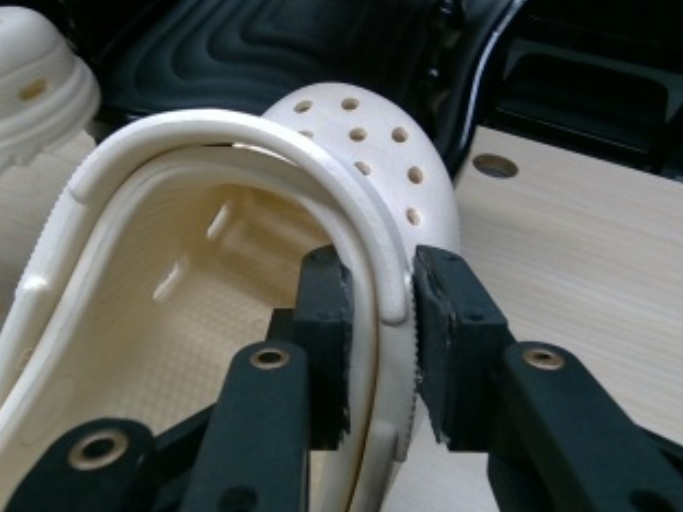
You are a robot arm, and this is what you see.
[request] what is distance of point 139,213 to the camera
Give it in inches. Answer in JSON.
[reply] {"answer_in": 4.9}
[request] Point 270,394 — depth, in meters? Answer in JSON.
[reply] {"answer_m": 0.064}
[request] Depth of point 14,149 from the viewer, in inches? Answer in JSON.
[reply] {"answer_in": 9.7}
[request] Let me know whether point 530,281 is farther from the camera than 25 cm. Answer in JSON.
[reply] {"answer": true}
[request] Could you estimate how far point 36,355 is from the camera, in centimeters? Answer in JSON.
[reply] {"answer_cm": 11.4}
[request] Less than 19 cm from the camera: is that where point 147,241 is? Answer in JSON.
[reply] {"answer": true}
